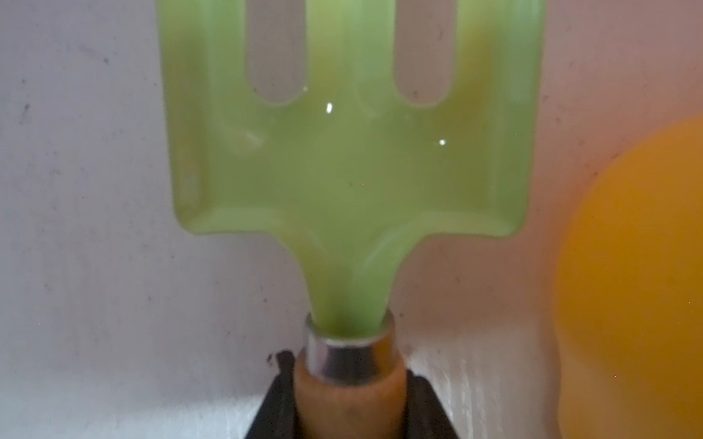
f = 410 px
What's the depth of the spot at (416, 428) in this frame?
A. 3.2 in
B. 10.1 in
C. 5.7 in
A
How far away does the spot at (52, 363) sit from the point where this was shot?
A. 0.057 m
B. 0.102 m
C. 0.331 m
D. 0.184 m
B
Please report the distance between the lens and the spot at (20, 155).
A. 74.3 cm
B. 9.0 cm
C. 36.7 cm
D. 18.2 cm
B
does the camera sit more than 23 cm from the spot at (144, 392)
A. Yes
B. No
B
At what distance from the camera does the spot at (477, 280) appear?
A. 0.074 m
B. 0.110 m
B
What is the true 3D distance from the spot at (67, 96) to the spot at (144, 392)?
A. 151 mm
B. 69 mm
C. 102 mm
B
